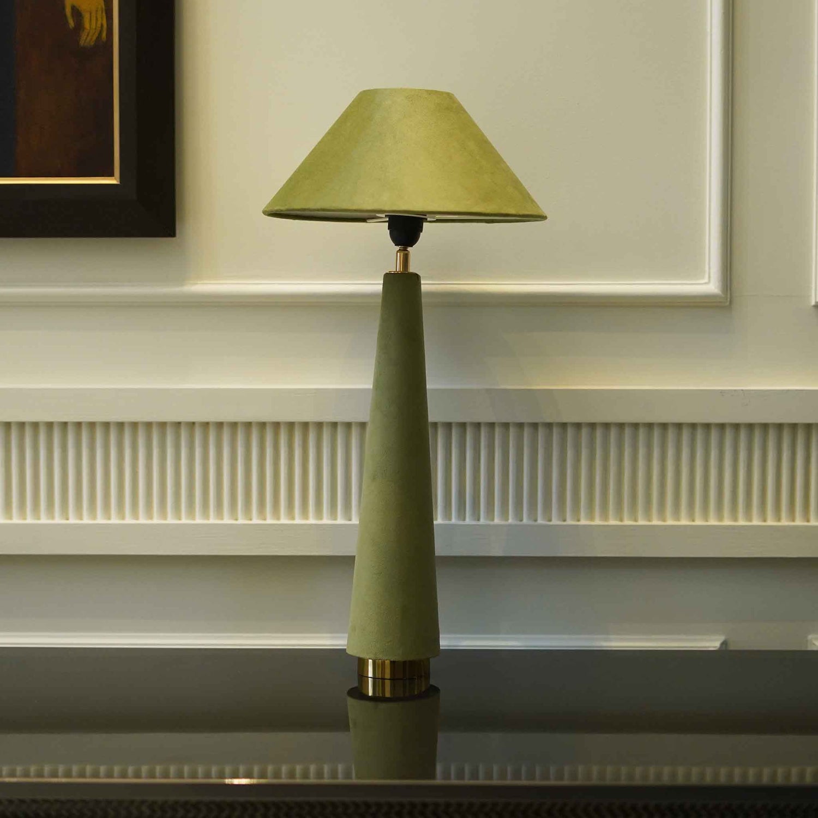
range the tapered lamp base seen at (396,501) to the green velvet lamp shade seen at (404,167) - 1 ft.
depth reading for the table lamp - 5 ft.
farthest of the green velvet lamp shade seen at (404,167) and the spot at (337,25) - The spot at (337,25).
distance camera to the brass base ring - 5 ft.
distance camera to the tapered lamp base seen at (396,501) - 5 ft.
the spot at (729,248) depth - 6 ft.
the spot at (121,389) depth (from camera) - 6 ft.
